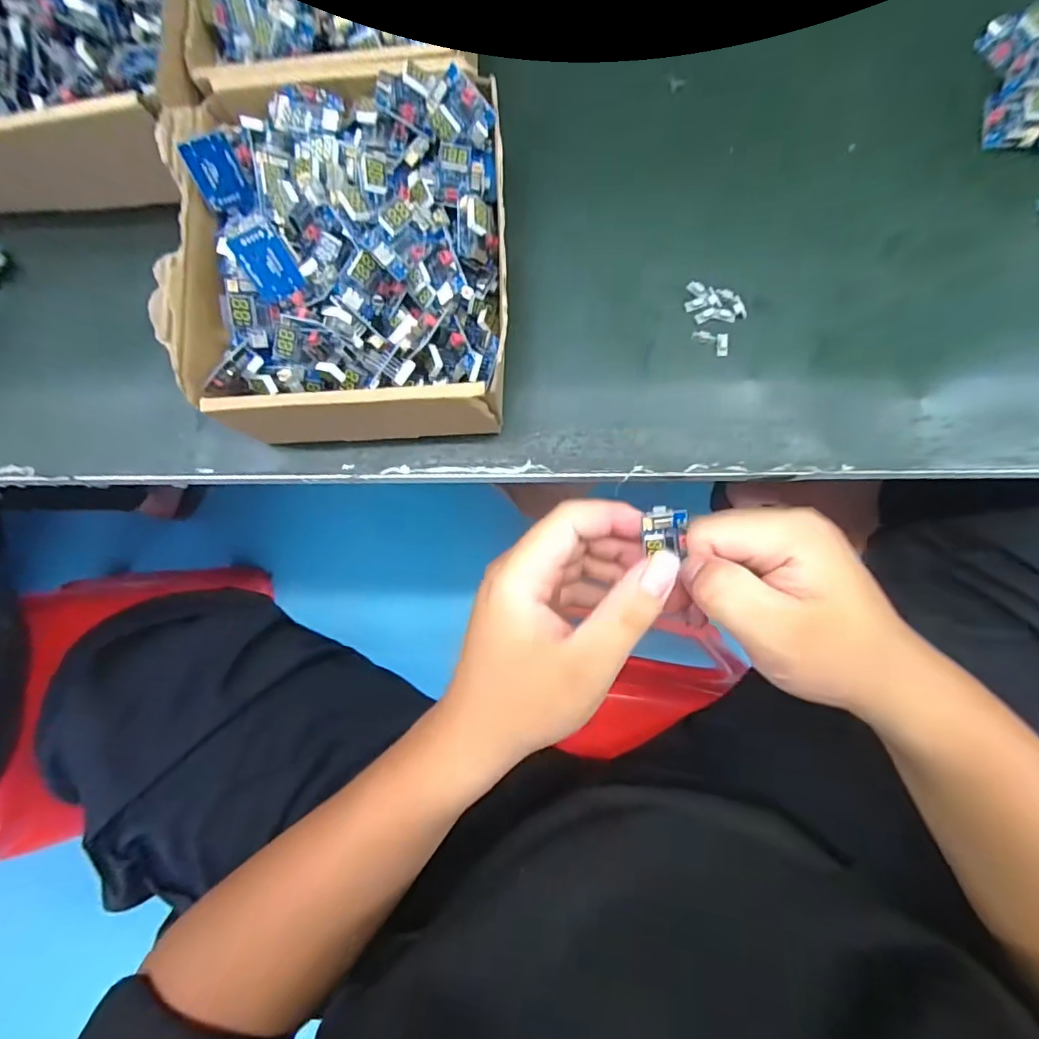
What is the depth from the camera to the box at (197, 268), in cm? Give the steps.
Edge pixels: (153, 270), (506, 270)
Actual span parallel to the image plane ≈ 17.2 cm
Span in pixels = 506 − 153 = 353 px
Focal length ≈ 520 px
Distance from the camera = focal length × actual span ÷ span in pixels = 520 × 17.2 ÷ 353 = 25.3 cm
